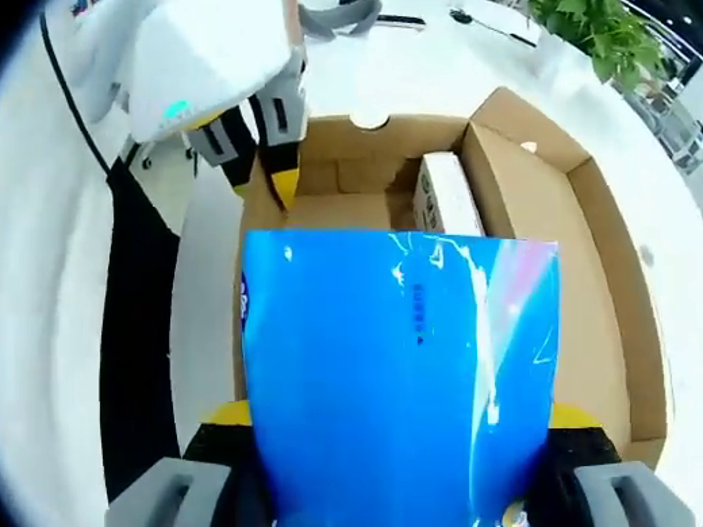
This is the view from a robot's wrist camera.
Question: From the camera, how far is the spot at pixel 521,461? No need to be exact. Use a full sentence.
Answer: The depth of the spot at pixel 521,461 is 0.06 m.

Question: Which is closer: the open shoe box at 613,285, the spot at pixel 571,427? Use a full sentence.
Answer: Comparing how far the open shoe box at 613,285 and the spot at pixel 571,427 are from the camera, the nearer is the spot at pixel 571,427.

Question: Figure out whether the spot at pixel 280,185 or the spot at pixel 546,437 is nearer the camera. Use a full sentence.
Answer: Looking at the spot at pixel 546,437 and the spot at pixel 280,185, what sits nearer the lens is the spot at pixel 546,437.

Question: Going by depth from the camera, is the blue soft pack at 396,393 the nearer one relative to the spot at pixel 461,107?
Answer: yes

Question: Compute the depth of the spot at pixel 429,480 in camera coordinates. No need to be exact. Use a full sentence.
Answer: The depth of the spot at pixel 429,480 is 0.06 m.

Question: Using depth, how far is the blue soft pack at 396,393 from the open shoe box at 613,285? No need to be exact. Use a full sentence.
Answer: The estimated distance from the open shoe box at 613,285 to the blue soft pack at 396,393 is 0.26 m.

